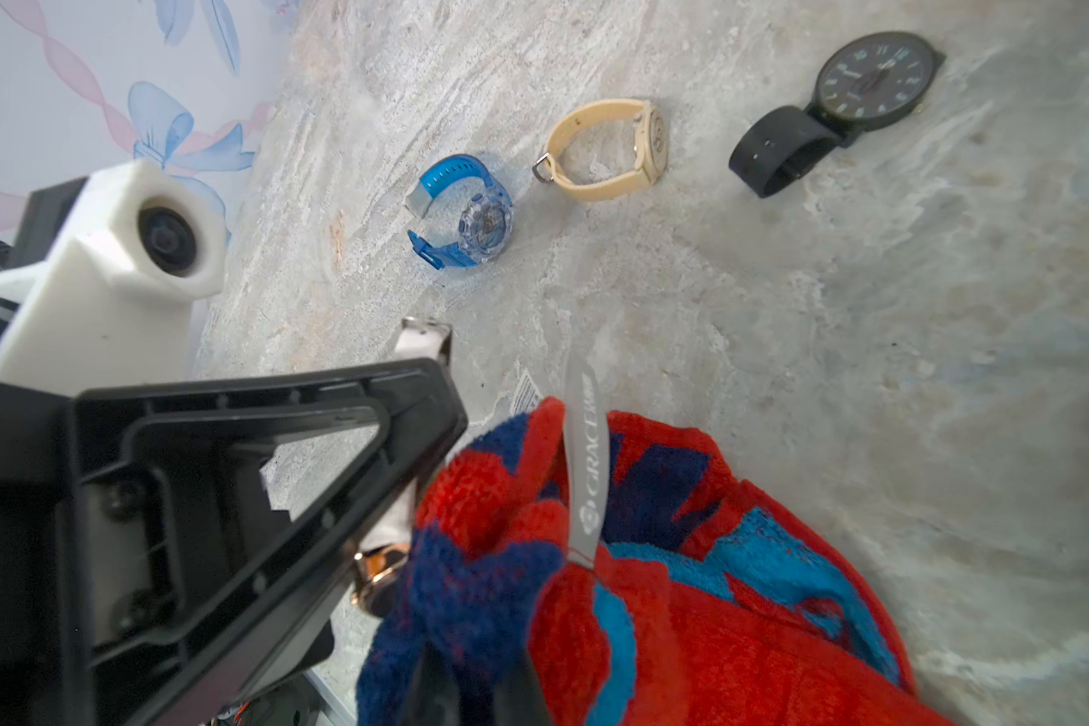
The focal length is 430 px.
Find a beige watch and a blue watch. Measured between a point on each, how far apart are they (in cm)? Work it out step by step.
Beige watch: at (636, 111), depth ≈ 23.6 cm
Blue watch: at (487, 217), depth ≈ 26.8 cm
Offset in the image plane ≈ 9.3 cm
Depth offset = 26.8 - 23.6 = 3.2 cm
Total distance = √(offset in the image plane² + depth offset²) = √(9.3² + 3.2²) = 9.8 cm
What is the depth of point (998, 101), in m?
0.17
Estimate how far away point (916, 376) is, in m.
0.17
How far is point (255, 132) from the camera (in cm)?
56.8
